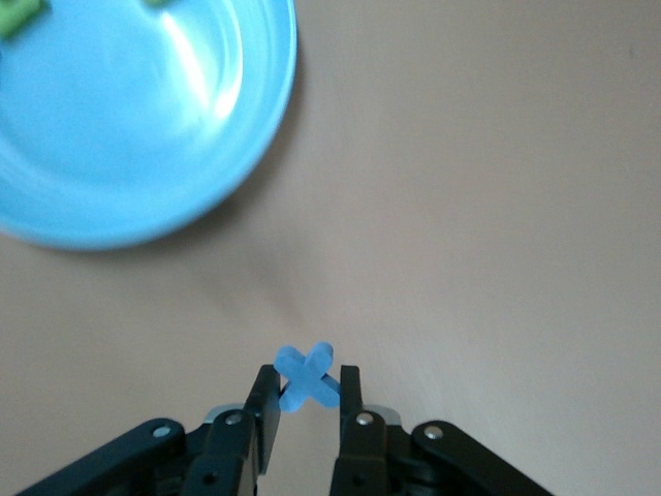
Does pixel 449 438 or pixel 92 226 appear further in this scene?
pixel 92 226

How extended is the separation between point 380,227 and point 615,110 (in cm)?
15.5

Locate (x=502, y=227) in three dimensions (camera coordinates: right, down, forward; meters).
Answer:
(0.097, -0.014, 0.229)

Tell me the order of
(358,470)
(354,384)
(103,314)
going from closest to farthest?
(358,470)
(354,384)
(103,314)

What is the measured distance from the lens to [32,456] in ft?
0.701

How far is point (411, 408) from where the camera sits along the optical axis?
227mm

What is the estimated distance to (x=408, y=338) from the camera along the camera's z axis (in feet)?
0.743

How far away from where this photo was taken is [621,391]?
0.236 meters

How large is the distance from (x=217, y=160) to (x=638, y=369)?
27.0cm

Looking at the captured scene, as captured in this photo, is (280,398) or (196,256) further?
(196,256)

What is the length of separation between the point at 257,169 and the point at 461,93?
12.2 cm

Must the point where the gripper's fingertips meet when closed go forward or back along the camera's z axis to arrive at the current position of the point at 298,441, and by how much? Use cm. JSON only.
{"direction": "forward", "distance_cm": 5.9}

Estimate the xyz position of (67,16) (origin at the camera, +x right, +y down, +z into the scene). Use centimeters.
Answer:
(-13.7, -12.2, 20.5)

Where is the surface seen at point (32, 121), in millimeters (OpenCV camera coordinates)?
(-155, -67, 204)

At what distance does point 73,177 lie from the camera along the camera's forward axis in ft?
0.669

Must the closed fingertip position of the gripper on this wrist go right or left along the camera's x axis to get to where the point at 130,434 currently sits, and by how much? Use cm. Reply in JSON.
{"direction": "left", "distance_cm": 4.6}

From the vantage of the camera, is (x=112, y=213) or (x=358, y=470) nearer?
(x=358, y=470)

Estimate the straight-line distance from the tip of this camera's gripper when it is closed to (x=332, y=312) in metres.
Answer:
0.066

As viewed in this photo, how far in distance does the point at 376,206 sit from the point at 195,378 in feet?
0.452

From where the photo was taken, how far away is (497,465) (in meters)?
0.097

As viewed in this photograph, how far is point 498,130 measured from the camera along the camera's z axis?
8.96 inches

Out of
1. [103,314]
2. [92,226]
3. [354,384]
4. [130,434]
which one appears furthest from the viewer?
[103,314]

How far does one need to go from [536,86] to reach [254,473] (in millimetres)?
241

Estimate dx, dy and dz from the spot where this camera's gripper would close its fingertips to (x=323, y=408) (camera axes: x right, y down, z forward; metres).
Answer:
(0.005, 0.025, 0.060)

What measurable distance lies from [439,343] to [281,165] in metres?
0.133

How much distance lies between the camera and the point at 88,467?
3.74 inches

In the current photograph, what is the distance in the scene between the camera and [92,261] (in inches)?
8.41
